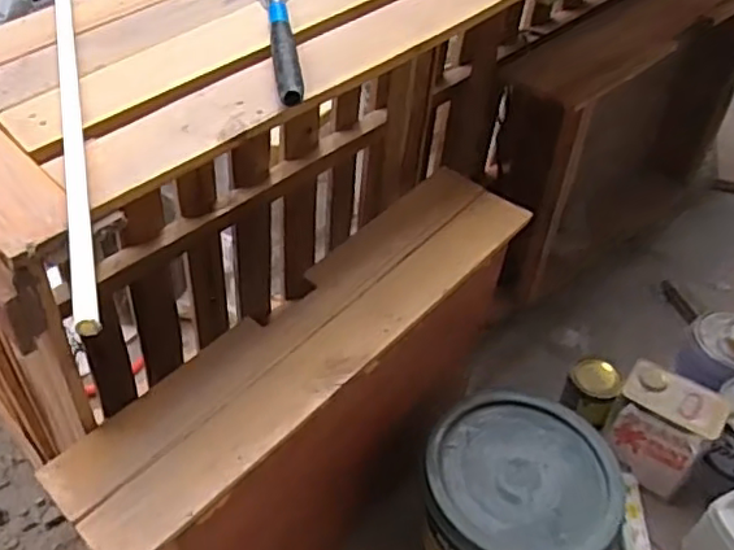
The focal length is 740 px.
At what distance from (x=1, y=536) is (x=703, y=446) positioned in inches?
51.95

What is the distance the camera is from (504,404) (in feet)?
4.373

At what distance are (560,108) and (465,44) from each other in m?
0.319

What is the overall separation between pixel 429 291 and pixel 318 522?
21.15 inches

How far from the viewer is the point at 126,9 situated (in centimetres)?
95.6

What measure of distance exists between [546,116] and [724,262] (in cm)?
76.1

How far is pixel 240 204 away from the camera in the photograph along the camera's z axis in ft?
4.596

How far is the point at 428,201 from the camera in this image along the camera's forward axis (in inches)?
47.89

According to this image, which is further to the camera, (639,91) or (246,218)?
(639,91)

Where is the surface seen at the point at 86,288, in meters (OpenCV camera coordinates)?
(-0.243, 0.012, 0.609)

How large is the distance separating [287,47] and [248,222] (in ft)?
2.145

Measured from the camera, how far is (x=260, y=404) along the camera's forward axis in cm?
95.2

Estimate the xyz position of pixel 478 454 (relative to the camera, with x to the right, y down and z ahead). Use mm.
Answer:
(174, 291, 1262)

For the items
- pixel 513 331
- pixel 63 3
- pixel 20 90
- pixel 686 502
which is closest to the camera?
pixel 20 90

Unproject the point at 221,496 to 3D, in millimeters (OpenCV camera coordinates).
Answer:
(-177, 265, 881)

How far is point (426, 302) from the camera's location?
1085mm

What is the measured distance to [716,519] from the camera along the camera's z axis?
1375 mm

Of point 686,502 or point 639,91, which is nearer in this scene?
point 686,502

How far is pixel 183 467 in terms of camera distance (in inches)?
34.86

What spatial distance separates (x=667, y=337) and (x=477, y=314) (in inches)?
25.43

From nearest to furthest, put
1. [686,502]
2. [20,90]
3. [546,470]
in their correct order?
[20,90]
[546,470]
[686,502]

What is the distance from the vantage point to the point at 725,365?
1564mm

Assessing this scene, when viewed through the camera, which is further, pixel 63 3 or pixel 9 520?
pixel 9 520
